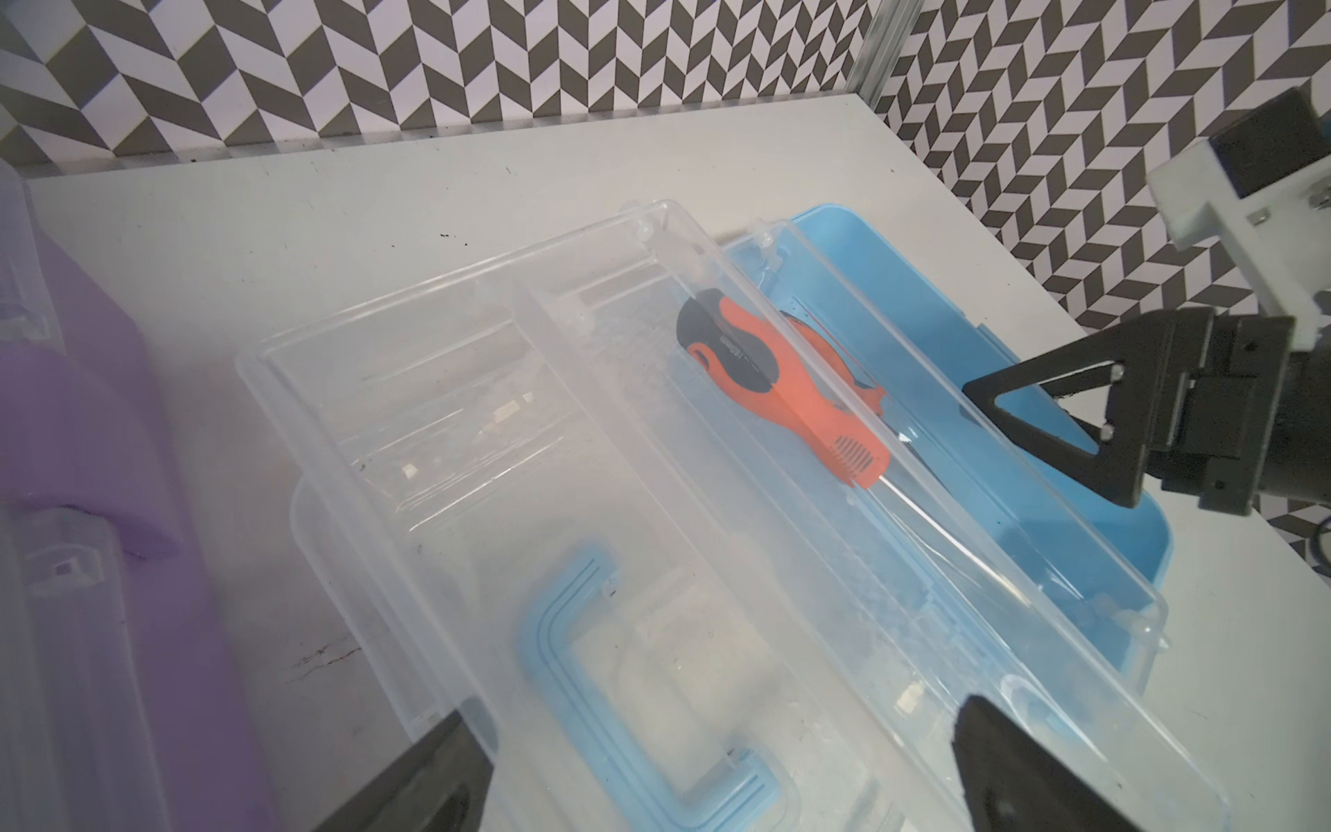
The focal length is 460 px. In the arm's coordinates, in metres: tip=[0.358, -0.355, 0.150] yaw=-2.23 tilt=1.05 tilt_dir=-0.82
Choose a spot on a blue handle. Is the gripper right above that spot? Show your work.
Blue handle: at (742, 792)
Spot straight below the gripper: (604, 719)
Error right in the image ≈ 0.060 m
Error up in the image ≈ -0.025 m
Image right, in the arm's axes = (cos(yaw), sin(yaw)) = (cos(-2.23), sin(-2.23)) = (-0.612, -0.790)
Image up, in the arm's axes = (-sin(yaw), cos(yaw)) = (0.790, -0.612)
Move = error right · image right + error up · image up = 0.060 · (-0.612, -0.790) + (-0.025) · (0.790, -0.612) = (-0.056, -0.032) m
New position = tip + move = (0.358, -0.355) + (-0.056, -0.032) = (0.302, -0.387) m
Length of the move = √((-0.056)² + (-0.032)²) = 0.064 m
Lined up (within 0.02 m)? 0.064 ≥ 0.02, so no
